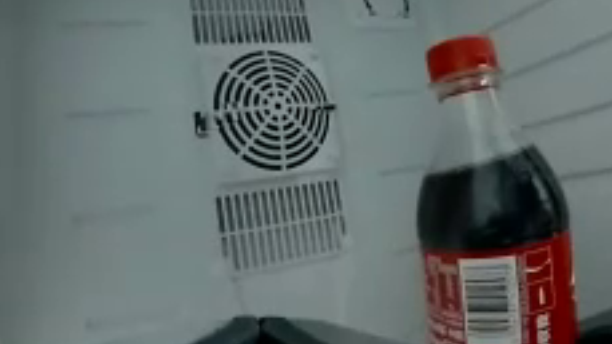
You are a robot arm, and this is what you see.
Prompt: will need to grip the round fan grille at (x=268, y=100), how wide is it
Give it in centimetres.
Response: About 8.2 centimetres.

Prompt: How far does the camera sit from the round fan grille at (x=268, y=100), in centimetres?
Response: About 27.2 centimetres.

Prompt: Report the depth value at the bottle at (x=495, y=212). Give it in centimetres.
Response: About 13.3 centimetres.

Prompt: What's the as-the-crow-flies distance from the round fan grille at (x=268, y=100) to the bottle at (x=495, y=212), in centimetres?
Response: About 16.7 centimetres.

